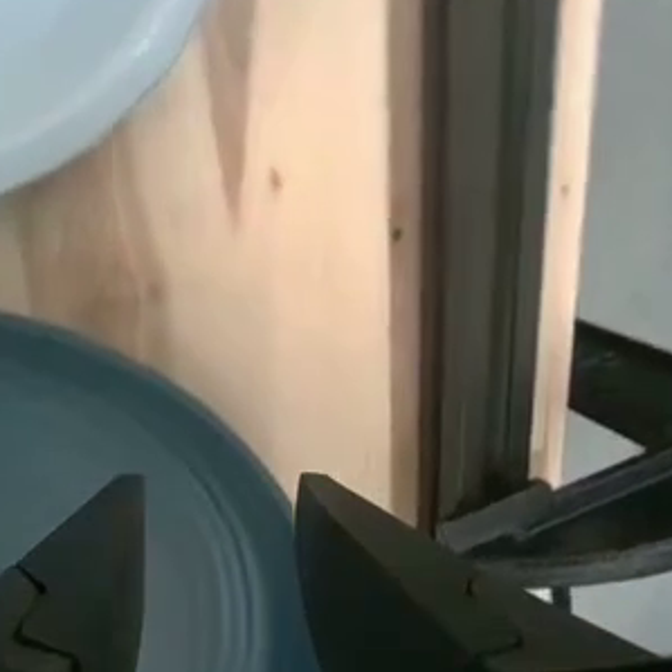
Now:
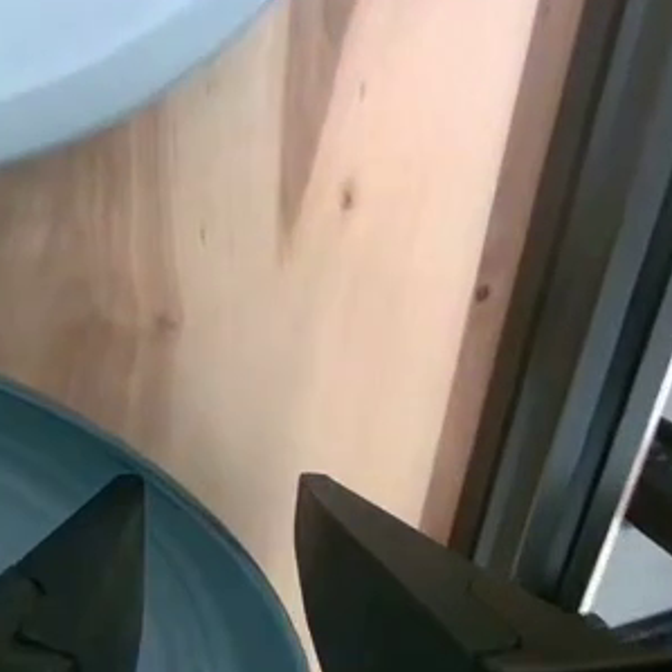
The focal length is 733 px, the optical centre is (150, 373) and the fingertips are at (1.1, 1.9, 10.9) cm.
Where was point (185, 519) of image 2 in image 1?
[205, 431]
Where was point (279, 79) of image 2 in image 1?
[207, 102]
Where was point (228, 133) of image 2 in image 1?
[177, 143]
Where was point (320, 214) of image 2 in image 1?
[256, 197]
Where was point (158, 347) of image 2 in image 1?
[155, 306]
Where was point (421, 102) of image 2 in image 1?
[315, 104]
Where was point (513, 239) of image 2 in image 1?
[411, 192]
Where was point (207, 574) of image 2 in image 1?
[224, 480]
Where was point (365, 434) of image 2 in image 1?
[330, 355]
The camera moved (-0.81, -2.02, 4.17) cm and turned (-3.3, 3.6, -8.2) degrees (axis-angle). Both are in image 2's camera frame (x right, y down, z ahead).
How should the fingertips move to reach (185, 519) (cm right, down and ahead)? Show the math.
Same point in image 1: (205, 431)
Lens distortion: small
Corrected for the turn = (205, 431) rotated by (3.3, -3.6, 8.2) degrees = (153, 393)
Shift in y = 393 − 519 = -126 px
Pixels from centre = 393 − 373 = 20 px
Depth = (focal length × move down − pixels from centre × move ahead) ÷ shift = (733 × (-2.02) − 20 × 4.17) ÷ (-126) = (-1480.66 − 83.4) ÷ (-126) = -1564.06 ÷ (-126) = 12.4 cm
Right of the camera = (x − centre x) × depth ÷ focal length = (185 − 150) × 12.4 ÷ 733 = 0.6 cm
Down from the camera = (y − centre y) × depth ÷ focal length = (519 − 373) × 12.4 ÷ 733 = 2.5 cm
From the fingertips = (right, down, depth) − fingertips = (0.6, 2.5, 12.4) − (1.1, 1.9, 10.9) = (-0.5, 0.6, 1.5) cm
Between the fingers? maybe
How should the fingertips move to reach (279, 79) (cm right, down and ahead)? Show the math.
Same point in image 1: (207, 102)
Lens distortion: small
Corrected for the turn = (207, 102) rotated by (3.3, -3.6, 8.2) degrees = (204, 62)
Shift in x = 204 − 279 = -75 px
Pixels from centre = 204 − 150 = 54 px
Depth = (focal length × move right − pixels from centre × move ahead) ÷ shift = (733 × (-0.81) − 54 × 4.17) ÷ (-75) = (-593.73 − 225.18) ÷ (-75) = -818.91 ÷ (-75) = 10.9 cm
Right of the camera = (x − centre x) × depth ÷ focal length = (279 − 150) × 10.9 ÷ 733 = 1.9 cm
Down from the camera = (y − centre y) × depth ÷ focal length = (79 − 373) × 10.9 ÷ 733 = -4.4 cm
From the fingertips = (right, down, depth) − fingertips = (1.9, -4.4, 10.9) − (1.1, 1.9, 10.9) = (0.8, -6.3, 0.0) cm
Between the fingers? no
